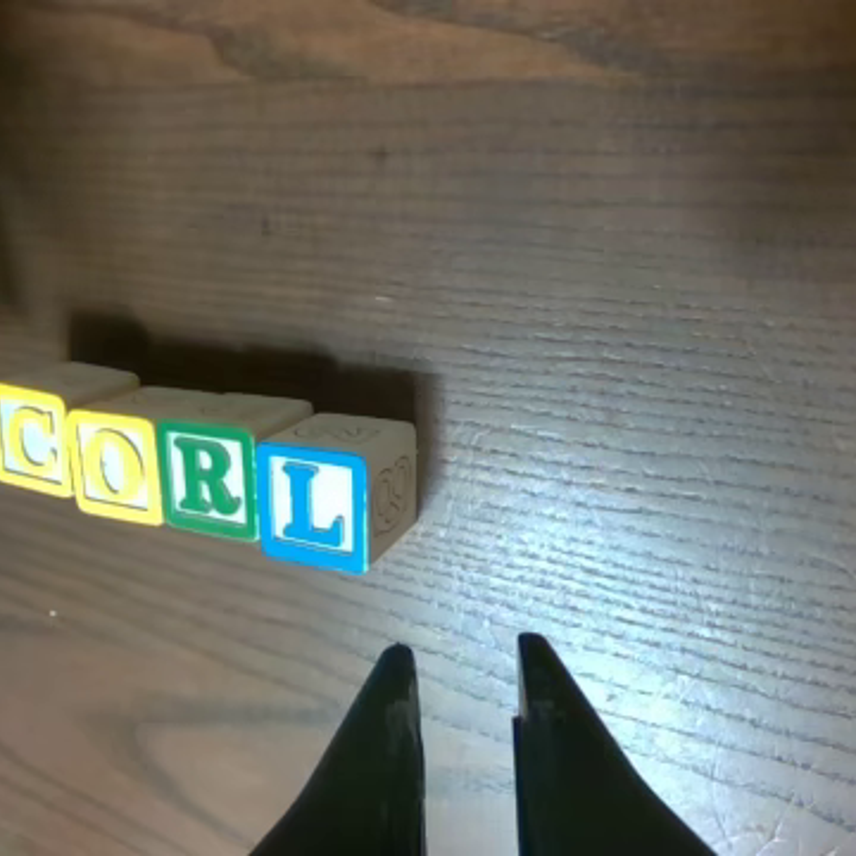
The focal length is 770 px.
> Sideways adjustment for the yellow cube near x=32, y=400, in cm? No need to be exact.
11 cm to the left, roughly.
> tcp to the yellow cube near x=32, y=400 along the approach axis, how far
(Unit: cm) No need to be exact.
It's 12 cm.
